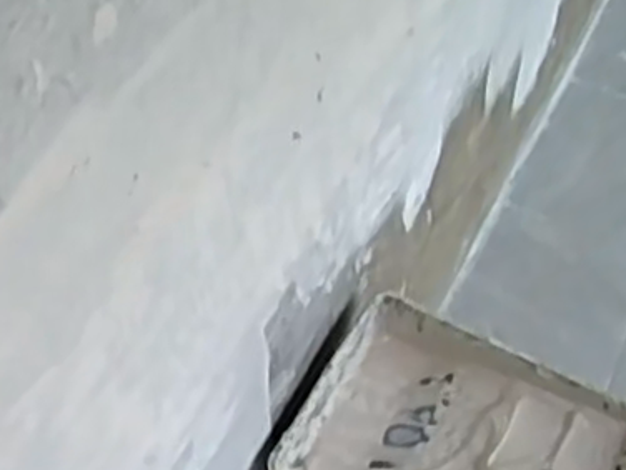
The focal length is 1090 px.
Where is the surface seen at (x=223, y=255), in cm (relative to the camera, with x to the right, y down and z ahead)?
(-6.8, 1.6, 84.3)

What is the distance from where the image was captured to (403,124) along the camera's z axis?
119.2cm

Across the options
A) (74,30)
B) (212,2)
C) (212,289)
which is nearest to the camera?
(74,30)

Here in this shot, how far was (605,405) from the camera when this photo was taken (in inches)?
46.63

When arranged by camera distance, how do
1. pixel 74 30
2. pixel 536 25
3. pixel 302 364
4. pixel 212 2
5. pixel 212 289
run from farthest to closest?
pixel 536 25 > pixel 302 364 > pixel 212 289 > pixel 212 2 > pixel 74 30

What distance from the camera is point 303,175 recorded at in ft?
3.13

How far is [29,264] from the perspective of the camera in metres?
0.59

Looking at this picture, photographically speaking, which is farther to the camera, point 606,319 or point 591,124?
point 591,124

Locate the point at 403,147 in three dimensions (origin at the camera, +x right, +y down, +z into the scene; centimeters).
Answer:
(10.1, -9.7, 122.4)

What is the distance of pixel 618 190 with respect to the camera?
1.94m

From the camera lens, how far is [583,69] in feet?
7.34

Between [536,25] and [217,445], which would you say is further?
[536,25]

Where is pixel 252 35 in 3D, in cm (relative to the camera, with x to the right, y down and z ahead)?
(-4.0, -13.3, 74.4)

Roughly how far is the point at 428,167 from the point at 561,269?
640mm

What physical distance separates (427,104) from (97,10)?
0.74 metres

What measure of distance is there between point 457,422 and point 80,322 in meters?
0.63

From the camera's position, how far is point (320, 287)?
3.680 ft

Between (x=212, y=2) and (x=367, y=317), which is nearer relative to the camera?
(x=212, y=2)

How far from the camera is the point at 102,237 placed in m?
0.65

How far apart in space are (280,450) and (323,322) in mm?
144

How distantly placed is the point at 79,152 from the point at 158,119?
0.08 meters

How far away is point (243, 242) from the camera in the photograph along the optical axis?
868 mm

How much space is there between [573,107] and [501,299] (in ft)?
1.54
